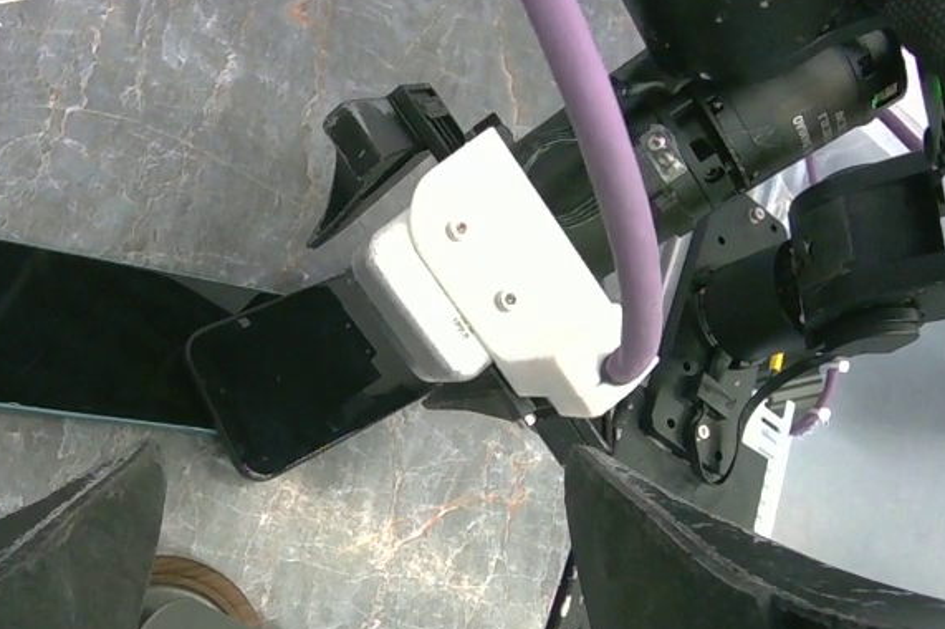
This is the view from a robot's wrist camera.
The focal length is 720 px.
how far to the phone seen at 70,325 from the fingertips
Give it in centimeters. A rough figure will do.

20 centimeters

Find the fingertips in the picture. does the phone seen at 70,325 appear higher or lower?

higher

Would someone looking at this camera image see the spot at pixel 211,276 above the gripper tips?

yes

